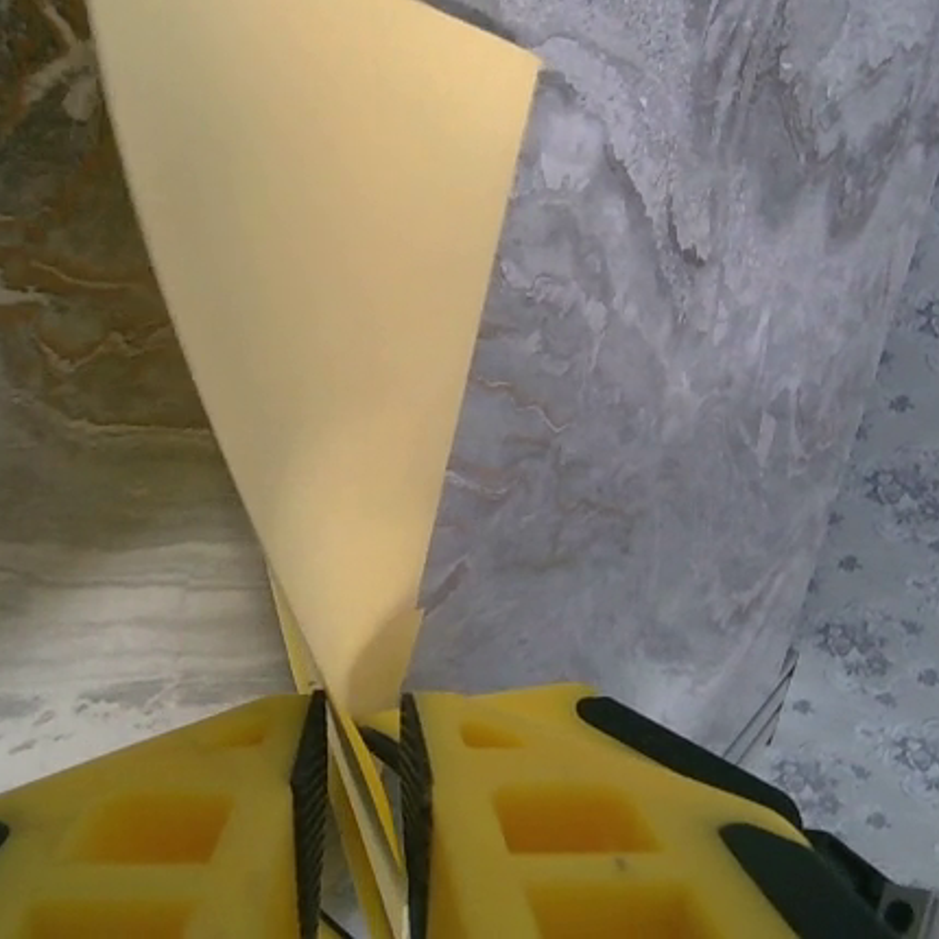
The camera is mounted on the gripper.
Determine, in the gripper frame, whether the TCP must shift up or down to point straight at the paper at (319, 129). up
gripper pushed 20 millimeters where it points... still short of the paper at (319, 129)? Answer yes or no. yes
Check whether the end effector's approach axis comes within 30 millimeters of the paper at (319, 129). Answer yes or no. no
